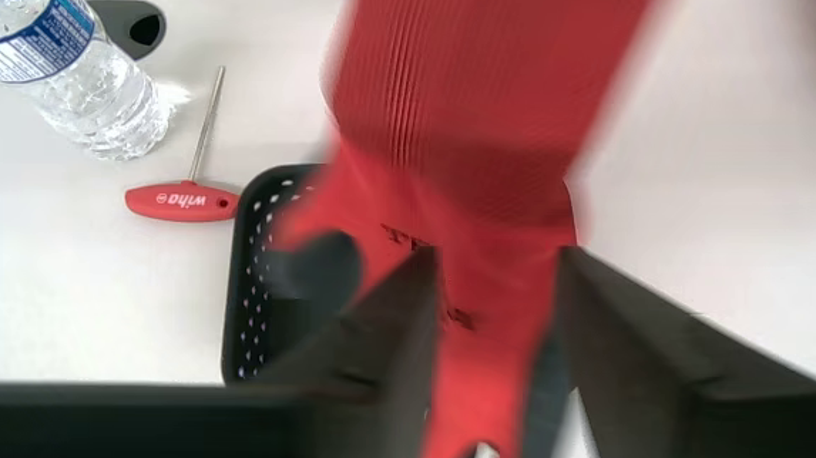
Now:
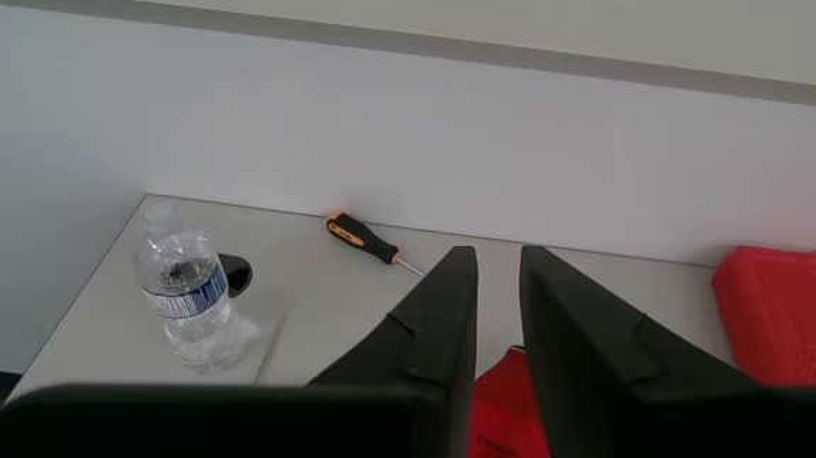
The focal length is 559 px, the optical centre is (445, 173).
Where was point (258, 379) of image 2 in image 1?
[200, 155]
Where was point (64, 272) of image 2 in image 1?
out of view
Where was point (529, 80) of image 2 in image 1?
out of view
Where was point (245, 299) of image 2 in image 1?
[161, 56]
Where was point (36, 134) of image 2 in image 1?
out of view
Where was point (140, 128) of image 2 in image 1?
out of view
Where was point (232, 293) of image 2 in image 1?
[139, 49]
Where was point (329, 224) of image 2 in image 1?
out of view
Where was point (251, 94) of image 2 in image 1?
out of view
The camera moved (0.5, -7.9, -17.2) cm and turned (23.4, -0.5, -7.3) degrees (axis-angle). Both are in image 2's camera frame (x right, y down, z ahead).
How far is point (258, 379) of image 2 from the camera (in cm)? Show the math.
In image 1: (200, 155)
Lens distortion: small
With the camera's turn undone = (200, 155) rotated by (-23.4, 0.5, 7.3) degrees = (180, 359)
Parallax in x = 180 - 258 = -78 px
Pixels from centre = 180 - 445 = -265 px
Depth = (focal length * move right - pixels from centre * move ahead) / parallax = (559 * 0.5 - (-265) * (-17.2)) / (-78) = (279.5 - 4558) / (-78) = -4278.5 / (-78) = 54.9 cm
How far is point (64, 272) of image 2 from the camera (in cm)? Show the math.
In image 1: out of view, so can't triangulate
Estimated depth: about 84.2 cm
